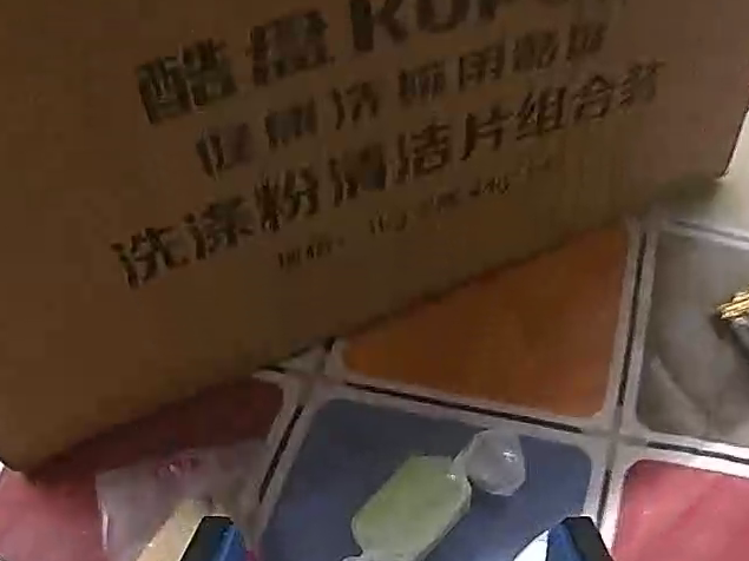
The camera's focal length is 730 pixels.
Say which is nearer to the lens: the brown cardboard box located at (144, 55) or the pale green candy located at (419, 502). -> brown cardboard box
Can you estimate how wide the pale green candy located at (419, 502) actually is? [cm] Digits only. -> 1.7
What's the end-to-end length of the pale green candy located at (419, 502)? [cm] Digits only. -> 2.8
